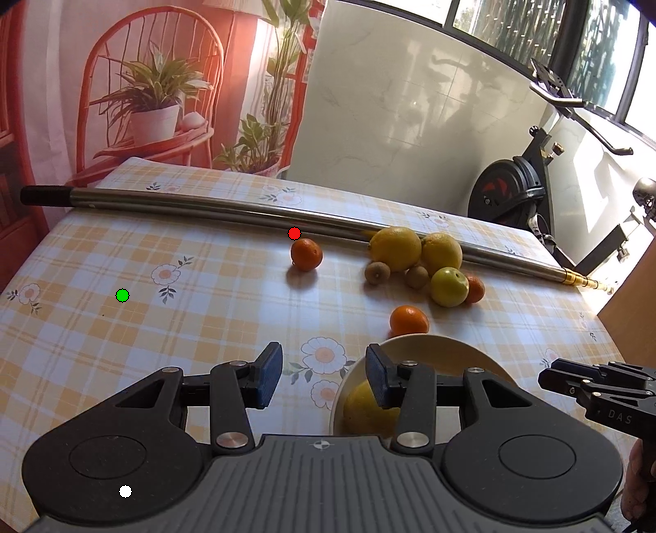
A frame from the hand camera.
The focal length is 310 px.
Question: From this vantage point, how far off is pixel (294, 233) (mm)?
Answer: Approximately 388mm.

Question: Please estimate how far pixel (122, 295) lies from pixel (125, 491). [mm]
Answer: Approximately 267mm.

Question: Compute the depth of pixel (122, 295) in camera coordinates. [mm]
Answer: Close to 253mm.

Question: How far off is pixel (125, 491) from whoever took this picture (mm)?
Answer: I'd estimate 38mm.

